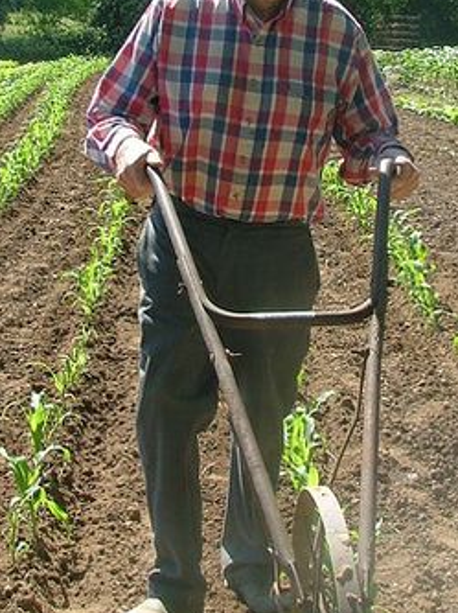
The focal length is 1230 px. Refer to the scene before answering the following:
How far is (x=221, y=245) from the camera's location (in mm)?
3200

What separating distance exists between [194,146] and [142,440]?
2.61 feet

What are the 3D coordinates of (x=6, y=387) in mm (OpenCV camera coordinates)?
(-979, 355, 5423)

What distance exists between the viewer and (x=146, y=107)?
3.17 m

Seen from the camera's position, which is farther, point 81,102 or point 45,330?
point 81,102

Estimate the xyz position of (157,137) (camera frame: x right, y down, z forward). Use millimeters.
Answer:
(-190, -448, 3232)

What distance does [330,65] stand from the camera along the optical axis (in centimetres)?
314

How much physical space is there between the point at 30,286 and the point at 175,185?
4117 mm

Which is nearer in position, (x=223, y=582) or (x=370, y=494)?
(x=370, y=494)

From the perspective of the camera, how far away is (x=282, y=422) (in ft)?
11.0

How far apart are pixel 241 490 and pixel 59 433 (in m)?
1.58

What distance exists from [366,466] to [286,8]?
1.25m

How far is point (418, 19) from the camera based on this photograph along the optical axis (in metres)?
42.0

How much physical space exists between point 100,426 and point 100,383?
0.53 metres

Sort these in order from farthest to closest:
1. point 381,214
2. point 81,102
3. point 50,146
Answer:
1. point 81,102
2. point 50,146
3. point 381,214

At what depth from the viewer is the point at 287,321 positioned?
8.30 feet

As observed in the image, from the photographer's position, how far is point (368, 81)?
3207mm

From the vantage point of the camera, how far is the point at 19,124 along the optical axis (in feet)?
51.1

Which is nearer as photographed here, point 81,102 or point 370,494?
point 370,494

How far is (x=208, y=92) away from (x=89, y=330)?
3.12 m

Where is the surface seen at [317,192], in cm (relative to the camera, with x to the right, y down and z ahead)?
(24, -31, 329)

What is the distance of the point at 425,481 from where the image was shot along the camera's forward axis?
175 inches

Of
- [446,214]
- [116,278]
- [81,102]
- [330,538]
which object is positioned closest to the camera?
[330,538]
